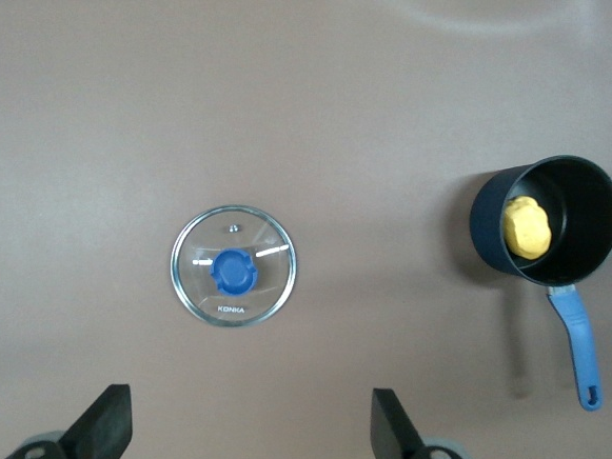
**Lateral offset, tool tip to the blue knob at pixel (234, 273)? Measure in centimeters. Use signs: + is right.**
-4.5

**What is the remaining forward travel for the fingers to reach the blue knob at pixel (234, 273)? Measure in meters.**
0.347

